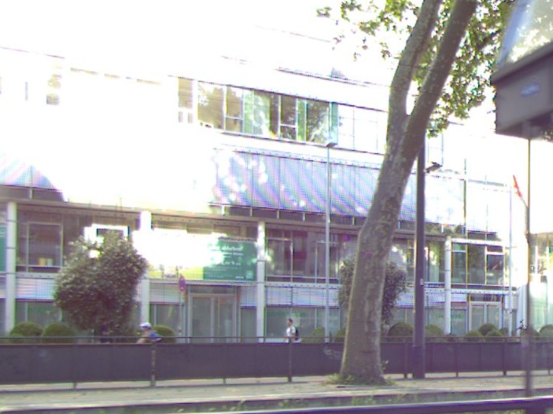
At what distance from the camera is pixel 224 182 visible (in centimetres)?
4025

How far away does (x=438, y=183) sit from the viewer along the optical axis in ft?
144

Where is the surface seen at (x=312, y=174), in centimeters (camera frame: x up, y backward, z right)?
(166, -4171, 197)

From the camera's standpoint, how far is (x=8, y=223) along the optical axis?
37542 mm

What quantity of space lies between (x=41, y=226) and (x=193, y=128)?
10.3 m

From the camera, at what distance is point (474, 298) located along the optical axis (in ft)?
151

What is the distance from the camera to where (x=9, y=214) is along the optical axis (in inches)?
1481

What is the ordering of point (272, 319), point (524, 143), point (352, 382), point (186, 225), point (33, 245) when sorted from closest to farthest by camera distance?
point (524, 143), point (352, 382), point (33, 245), point (272, 319), point (186, 225)

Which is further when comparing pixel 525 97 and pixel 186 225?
pixel 186 225

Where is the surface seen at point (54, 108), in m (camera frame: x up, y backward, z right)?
(3.99, -38.47, -9.38)

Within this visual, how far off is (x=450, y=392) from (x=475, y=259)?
39.5m

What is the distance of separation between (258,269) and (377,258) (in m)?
25.9

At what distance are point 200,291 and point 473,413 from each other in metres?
30.7

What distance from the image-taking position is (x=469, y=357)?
61.5 ft

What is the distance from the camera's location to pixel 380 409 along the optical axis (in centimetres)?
1197

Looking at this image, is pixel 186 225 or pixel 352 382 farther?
pixel 186 225

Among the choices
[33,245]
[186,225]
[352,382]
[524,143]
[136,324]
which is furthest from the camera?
[186,225]

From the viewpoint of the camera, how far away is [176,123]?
4002cm

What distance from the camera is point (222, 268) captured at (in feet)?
133

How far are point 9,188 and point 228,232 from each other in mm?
13443

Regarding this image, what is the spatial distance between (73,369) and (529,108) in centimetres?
1360

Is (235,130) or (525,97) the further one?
(235,130)

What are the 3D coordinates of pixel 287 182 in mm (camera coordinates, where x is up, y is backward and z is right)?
(1192, -41187, 660)
